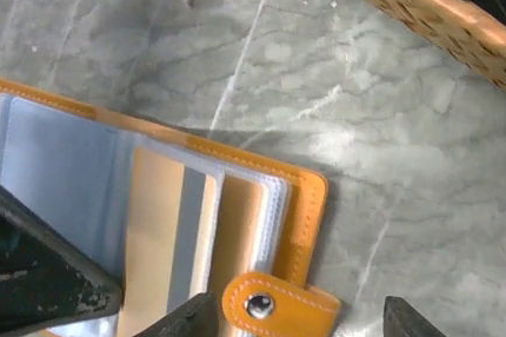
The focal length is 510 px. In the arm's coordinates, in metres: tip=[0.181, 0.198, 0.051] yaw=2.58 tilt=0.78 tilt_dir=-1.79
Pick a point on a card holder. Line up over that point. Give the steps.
Card holder: pixel (278, 311)
Spot straight below the gripper: (339, 276)
Offset right in the picture ≈ -0.016 m
Offset up in the picture ≈ -0.009 m
Picture right, in the arm's axes = (cos(yaw), sin(yaw)) = (cos(2.58), sin(2.58)) = (-0.846, 0.533)
Picture up, in the arm's axes = (-sin(yaw), cos(yaw)) = (-0.533, -0.846)
Move = offset right · picture right + offset up · picture up = -0.016 · (-0.846, 0.533) + (-0.009) · (-0.533, -0.846) = (0.018, -0.001) m
New position = tip + move = (0.181, 0.198) + (0.018, -0.001) = (0.199, 0.197) m
Distance to move = √(0.018² + (-0.001)²) = 0.018 m
Lined up already (within 0.02 m)? 0.018 < 0.02, so yes
